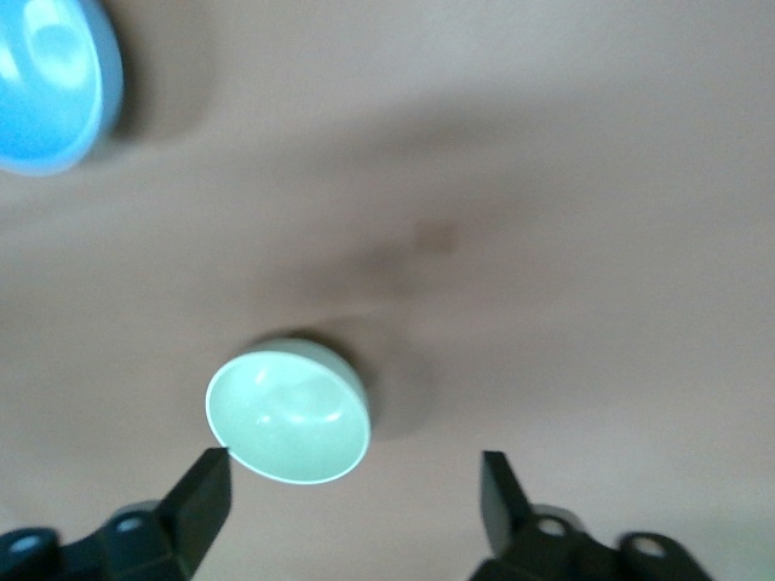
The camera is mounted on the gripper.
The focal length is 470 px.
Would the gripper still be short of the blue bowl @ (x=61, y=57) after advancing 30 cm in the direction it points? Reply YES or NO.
NO
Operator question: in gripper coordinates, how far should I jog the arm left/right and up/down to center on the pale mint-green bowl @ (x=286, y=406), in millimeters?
77 mm to the left, then 66 mm down
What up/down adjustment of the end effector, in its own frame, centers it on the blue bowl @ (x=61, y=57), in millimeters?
197 mm up
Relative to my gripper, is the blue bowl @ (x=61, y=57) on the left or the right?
left
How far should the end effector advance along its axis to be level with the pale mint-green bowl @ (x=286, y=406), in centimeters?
23.5 cm
